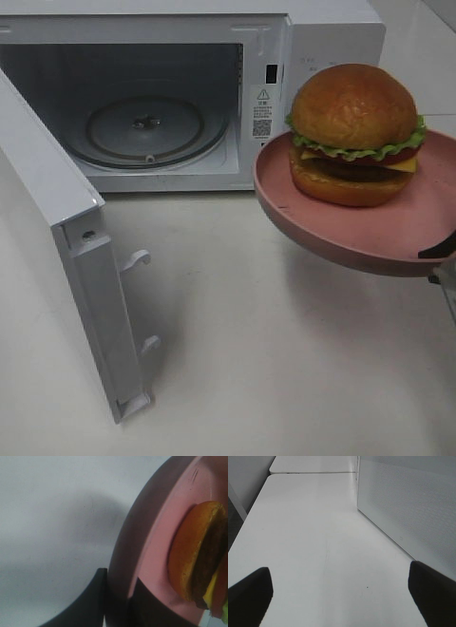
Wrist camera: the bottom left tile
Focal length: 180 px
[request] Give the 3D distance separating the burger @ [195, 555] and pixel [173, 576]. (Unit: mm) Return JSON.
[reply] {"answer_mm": 25}
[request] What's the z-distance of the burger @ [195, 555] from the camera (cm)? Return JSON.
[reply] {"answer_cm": 13.8}
